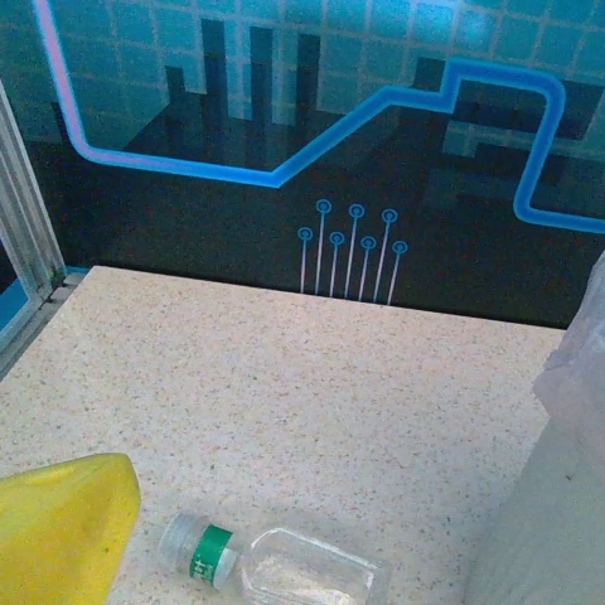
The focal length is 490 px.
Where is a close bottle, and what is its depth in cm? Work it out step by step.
Pixel: (282, 567)
Edge pixels: (159, 550), (387, 582)
Size in pixels = sqrt((387 - 159)^2 + (582 - 550)^2) = 230 px
Physical size ≈ 17.0 cm
Distance from the camera = focal length * physical size / size in pixels = 490 * 17.0 / 230 = 36.2 cm
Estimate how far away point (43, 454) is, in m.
0.42
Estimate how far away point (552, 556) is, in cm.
23.4
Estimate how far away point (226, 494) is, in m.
0.41
